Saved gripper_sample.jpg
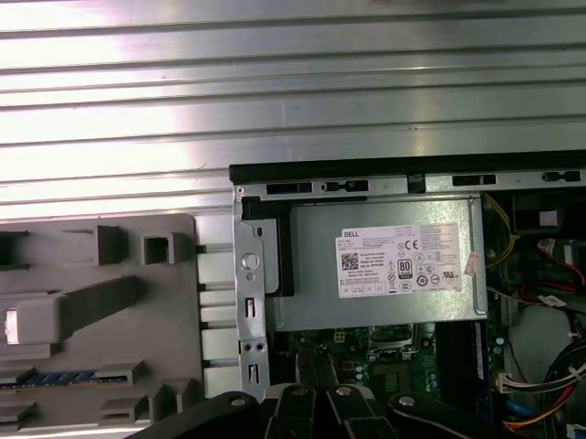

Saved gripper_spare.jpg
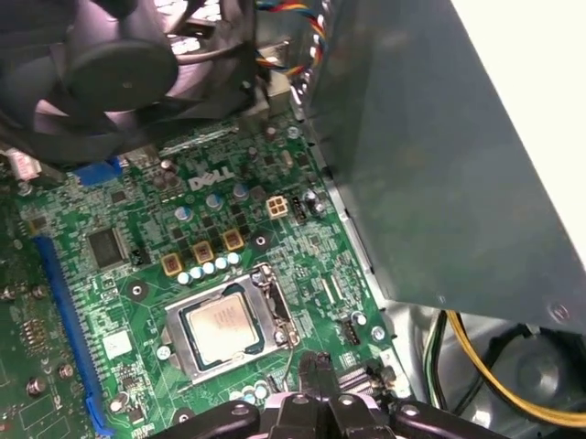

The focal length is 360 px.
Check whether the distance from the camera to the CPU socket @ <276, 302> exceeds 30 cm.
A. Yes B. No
B
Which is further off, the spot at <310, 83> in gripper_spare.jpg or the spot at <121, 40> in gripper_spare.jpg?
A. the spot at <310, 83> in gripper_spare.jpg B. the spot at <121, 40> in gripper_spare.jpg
A
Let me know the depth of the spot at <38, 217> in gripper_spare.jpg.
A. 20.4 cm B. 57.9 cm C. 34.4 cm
A
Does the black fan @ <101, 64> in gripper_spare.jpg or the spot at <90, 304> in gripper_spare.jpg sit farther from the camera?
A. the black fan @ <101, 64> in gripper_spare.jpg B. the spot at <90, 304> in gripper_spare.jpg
B
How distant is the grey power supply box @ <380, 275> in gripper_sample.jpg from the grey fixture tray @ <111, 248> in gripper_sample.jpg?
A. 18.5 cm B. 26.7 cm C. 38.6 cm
B
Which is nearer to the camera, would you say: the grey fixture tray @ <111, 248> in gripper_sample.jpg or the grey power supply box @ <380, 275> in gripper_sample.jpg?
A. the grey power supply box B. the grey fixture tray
A
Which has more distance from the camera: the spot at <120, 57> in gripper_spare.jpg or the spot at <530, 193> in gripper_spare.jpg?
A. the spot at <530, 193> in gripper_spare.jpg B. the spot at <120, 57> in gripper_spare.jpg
B
